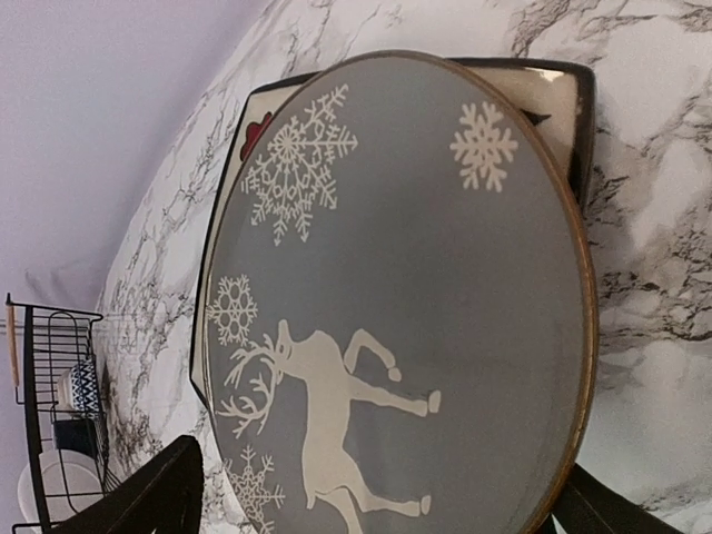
> If the gripper were to line up with the grey reindeer plate at <394, 336>, would it shift left or right?
That's right.
> The grey reindeer plate at <394, 336>: how far in front of the fingers, along the direction the hand points?
Approx. 1.6 inches.
> State the up/down offset of the grey reindeer plate at <394, 336> from the gripper's pointing line in the gripper frame.
Should be 0.4 inches up.
